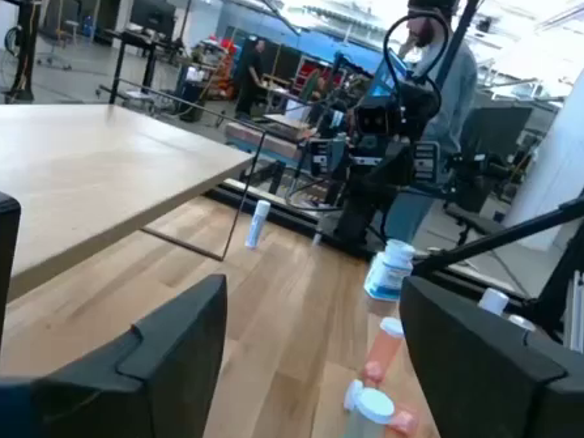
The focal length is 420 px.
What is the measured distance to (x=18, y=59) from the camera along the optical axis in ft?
10.853

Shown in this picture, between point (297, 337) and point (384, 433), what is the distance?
0.423 ft

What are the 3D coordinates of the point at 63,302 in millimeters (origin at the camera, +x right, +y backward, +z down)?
(-204, -371, 75)

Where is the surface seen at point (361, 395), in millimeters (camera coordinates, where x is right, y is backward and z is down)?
(48, -295, 123)

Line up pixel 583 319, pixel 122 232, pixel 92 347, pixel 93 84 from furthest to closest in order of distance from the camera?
pixel 93 84 → pixel 583 319 → pixel 92 347 → pixel 122 232

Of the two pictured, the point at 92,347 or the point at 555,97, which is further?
the point at 555,97

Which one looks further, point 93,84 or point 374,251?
point 93,84

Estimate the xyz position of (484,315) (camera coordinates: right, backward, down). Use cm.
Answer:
(3.7, -8.2, 1.9)

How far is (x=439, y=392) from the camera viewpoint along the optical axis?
86 mm

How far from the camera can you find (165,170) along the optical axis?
330 mm

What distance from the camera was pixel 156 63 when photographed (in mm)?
3729

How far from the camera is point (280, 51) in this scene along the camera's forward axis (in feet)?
12.465

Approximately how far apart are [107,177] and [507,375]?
26.8 centimetres

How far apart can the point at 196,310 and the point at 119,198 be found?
0.193 meters

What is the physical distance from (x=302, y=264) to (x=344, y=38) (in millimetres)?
3697

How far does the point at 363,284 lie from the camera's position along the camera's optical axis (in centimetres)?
64.4

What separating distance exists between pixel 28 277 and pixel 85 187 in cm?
9.9

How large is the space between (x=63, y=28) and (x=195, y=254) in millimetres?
4263

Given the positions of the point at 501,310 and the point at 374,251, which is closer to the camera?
the point at 501,310

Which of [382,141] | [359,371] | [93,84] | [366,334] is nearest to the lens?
[359,371]

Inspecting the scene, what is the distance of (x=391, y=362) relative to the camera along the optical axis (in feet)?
1.404

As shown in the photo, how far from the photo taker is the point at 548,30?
3847 mm

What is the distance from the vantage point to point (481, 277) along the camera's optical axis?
77.9cm
